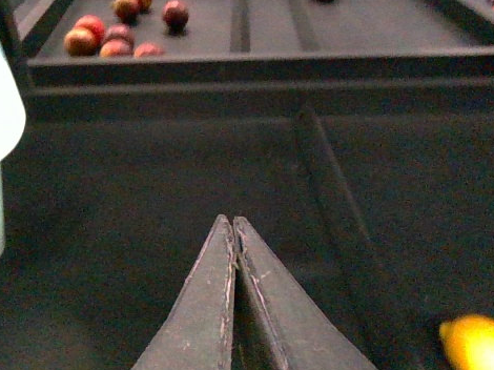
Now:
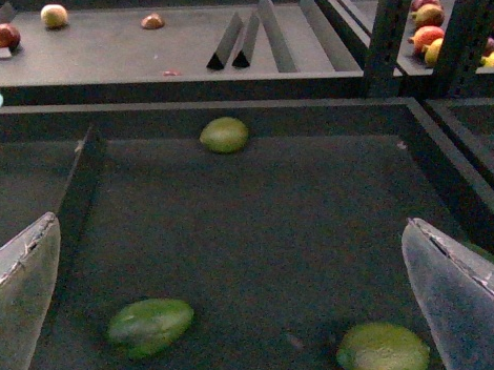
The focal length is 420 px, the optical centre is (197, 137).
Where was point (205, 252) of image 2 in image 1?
hidden
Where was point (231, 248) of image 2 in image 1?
hidden
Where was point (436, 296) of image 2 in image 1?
on the gripper
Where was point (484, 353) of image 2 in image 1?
on the gripper
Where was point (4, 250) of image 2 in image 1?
on the gripper
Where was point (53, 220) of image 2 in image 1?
on the gripper
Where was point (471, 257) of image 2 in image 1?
on the gripper
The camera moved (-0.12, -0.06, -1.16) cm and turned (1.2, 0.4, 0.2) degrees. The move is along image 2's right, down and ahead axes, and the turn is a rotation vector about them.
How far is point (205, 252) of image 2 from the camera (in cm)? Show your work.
In image 1: hidden, so can't triangulate
Depth ≈ 60.6 cm
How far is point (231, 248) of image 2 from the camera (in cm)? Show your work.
In image 1: hidden, so can't triangulate
Depth ≈ 61.2 cm
